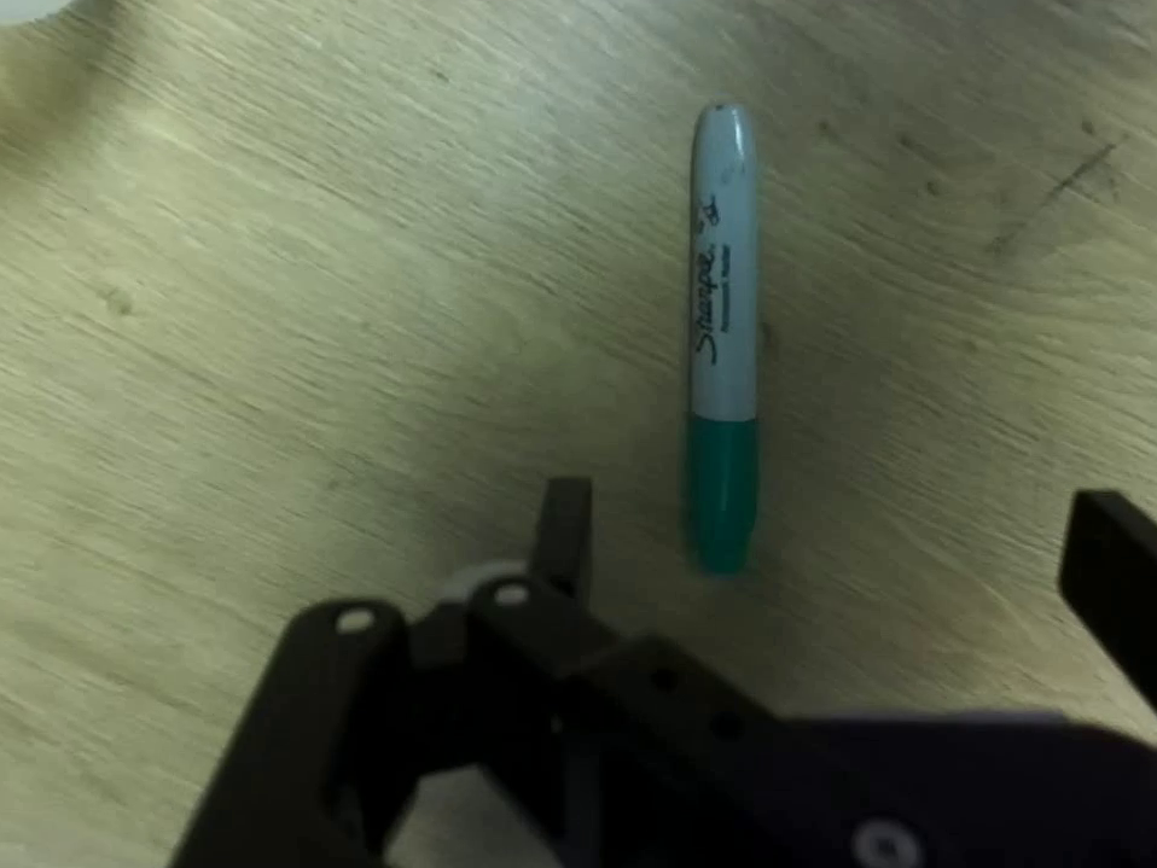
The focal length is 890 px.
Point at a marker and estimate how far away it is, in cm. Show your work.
Position in the image: (724, 338)
Edge pixels: (721, 104), (721, 574)
Size in the image = 574 - 104 = 470 px
Real size: about 14.0 cm
Depth = focal length * real size / size in the image = 890 * 14.0 / 470 = 26.5 cm
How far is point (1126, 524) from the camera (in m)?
0.14
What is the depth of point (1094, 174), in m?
0.26
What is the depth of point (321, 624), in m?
0.11
